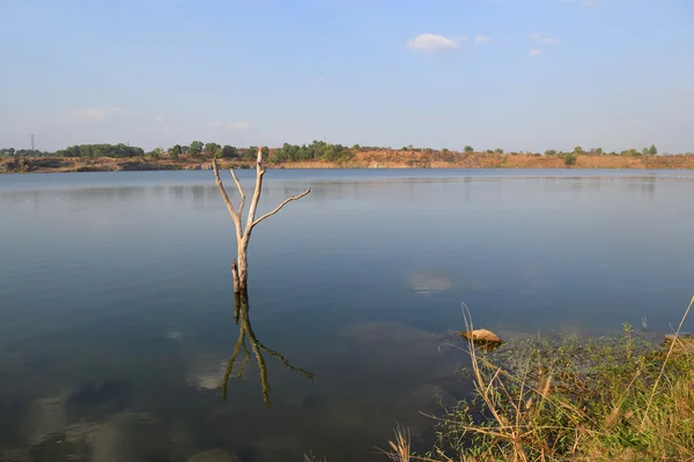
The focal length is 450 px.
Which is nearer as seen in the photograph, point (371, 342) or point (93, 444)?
point (93, 444)

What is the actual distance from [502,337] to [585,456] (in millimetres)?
7148

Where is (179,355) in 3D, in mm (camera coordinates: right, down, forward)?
(-4242, 3156, 11445)

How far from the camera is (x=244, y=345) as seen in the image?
12133mm

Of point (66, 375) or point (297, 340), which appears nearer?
point (66, 375)

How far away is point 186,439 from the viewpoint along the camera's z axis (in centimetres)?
804

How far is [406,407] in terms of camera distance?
8977 millimetres

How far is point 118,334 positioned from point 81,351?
1.20 metres

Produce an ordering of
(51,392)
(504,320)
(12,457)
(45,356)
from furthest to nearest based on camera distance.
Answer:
(504,320) > (45,356) > (51,392) > (12,457)

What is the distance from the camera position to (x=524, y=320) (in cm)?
1364

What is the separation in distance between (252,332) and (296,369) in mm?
2757

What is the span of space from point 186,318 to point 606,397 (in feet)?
37.3

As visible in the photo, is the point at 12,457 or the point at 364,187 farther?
the point at 364,187

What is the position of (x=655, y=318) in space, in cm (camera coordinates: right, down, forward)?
(949, 269, 1388)

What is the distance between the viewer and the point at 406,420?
848cm

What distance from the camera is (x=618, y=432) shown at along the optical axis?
5527 millimetres

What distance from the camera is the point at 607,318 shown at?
13805 mm

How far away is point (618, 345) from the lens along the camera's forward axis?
11.2m

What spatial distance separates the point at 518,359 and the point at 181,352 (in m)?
8.34

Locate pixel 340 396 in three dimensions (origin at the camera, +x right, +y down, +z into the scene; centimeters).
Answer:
(-13, 348, 947)

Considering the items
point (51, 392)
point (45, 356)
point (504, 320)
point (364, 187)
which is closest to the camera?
point (51, 392)

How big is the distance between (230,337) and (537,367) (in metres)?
7.93

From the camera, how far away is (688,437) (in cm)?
532
